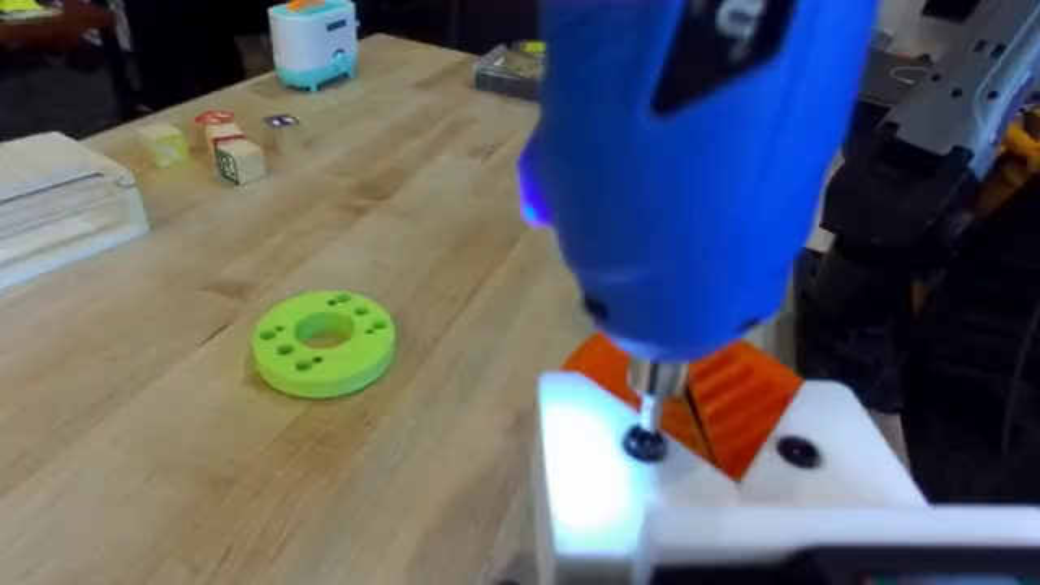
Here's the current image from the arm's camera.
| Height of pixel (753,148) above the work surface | 10.1in |
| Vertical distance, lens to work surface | 11.1in |
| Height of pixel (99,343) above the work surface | 0.0in |
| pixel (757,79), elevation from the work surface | 10.4in |
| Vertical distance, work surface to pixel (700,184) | 9.9in |
